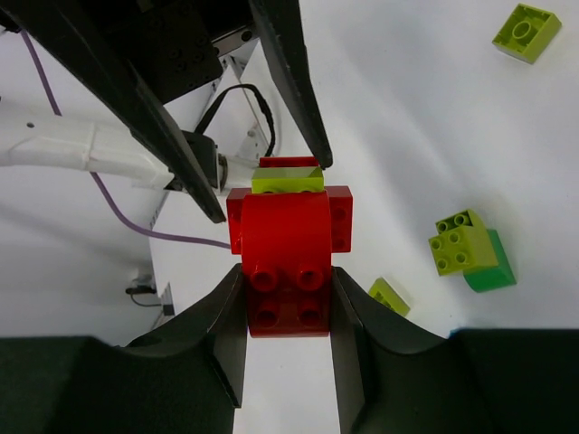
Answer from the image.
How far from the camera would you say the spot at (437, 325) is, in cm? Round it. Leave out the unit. 33
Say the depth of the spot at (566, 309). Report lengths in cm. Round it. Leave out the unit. 26
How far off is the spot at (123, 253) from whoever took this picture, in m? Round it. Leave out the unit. 1.24
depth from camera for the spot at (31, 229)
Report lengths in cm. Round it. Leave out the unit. 101
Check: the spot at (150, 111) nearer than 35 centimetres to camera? yes
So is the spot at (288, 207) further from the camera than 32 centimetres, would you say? no
